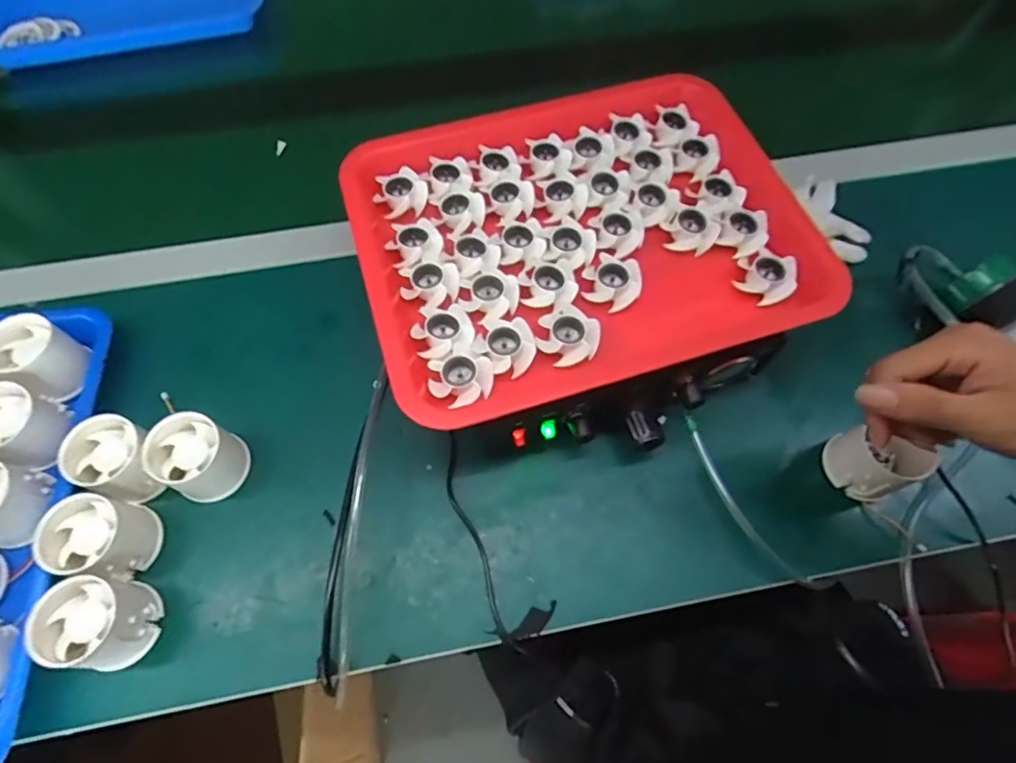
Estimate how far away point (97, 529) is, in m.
0.357
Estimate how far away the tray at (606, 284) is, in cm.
43.3
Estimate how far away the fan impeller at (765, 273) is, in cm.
42.4
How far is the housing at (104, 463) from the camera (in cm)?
40.2
